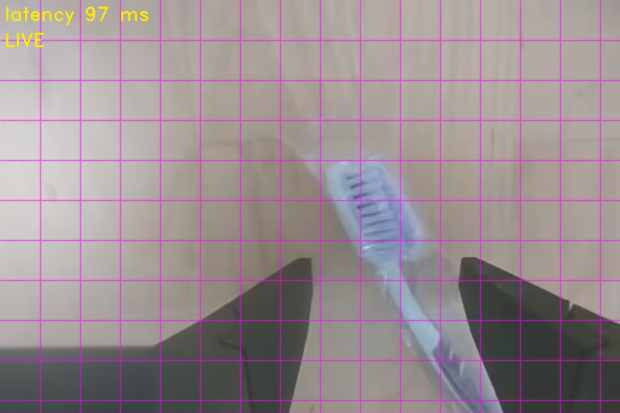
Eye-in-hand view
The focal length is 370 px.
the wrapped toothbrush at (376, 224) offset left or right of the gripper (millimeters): left: 3
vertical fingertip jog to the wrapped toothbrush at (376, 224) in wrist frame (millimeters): up: 15
